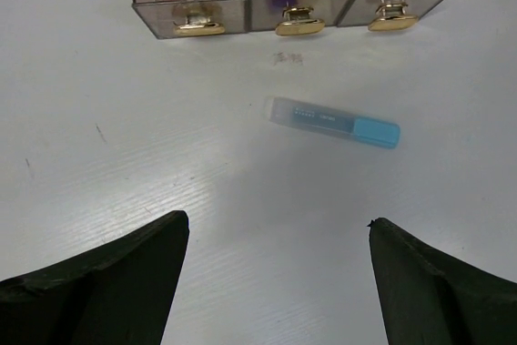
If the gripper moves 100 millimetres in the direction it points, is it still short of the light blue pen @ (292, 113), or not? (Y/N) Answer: Y
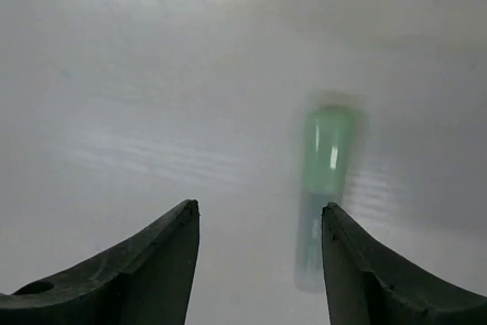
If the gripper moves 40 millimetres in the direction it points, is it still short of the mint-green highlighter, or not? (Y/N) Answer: Y
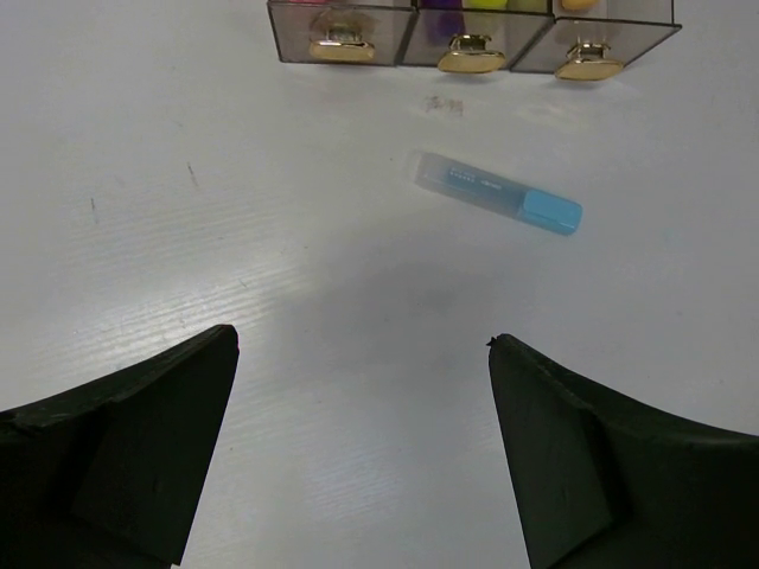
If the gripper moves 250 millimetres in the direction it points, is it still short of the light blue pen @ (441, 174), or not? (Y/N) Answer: N
